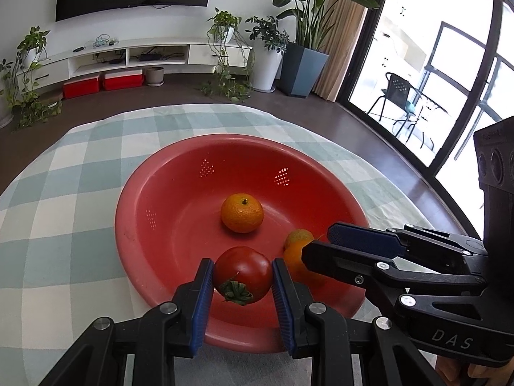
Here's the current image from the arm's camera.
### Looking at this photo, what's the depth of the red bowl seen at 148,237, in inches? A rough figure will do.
About 6 in

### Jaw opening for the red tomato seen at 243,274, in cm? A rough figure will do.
About 3 cm

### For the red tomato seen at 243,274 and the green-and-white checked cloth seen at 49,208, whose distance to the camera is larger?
The green-and-white checked cloth

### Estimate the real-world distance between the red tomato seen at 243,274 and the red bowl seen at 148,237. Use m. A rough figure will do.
About 0.08 m

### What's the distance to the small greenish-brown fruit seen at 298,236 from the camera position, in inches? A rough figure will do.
About 7 in

